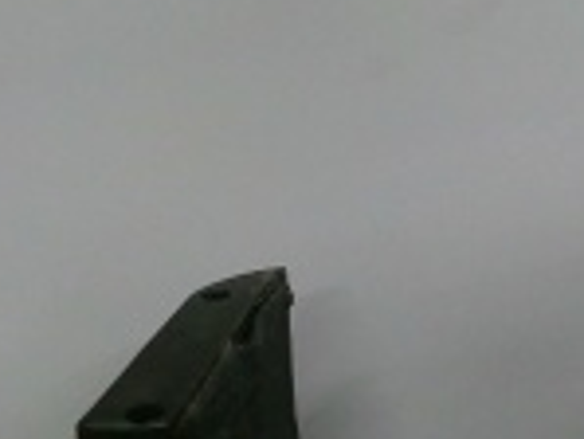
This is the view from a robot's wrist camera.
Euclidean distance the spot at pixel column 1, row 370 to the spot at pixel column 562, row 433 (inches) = 3.3
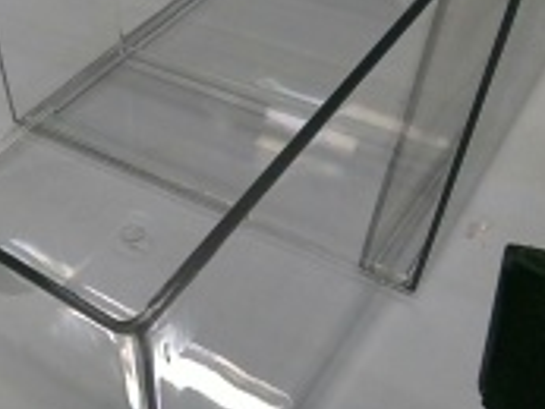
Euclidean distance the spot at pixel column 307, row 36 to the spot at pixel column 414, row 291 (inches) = 5.6
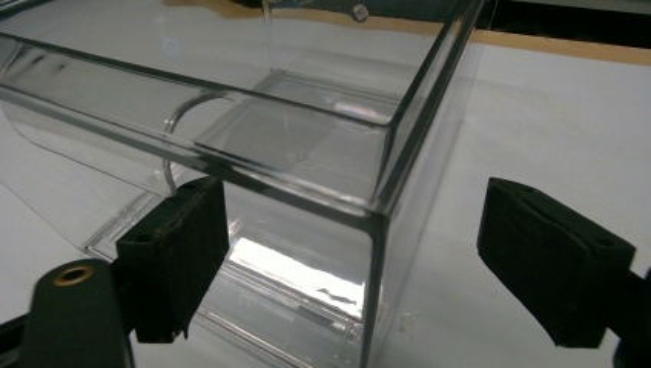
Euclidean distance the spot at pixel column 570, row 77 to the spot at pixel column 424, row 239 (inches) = 8.0
